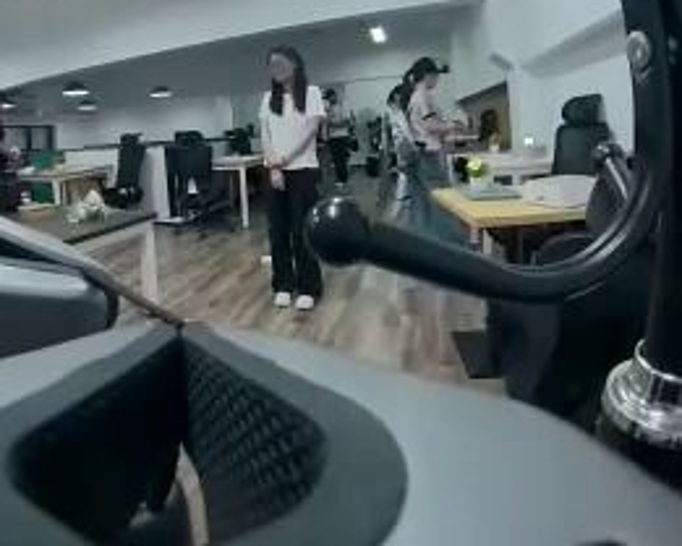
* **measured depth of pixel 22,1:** 3.25 m
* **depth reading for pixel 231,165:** 3.98 m
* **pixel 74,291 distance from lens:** 0.10 m
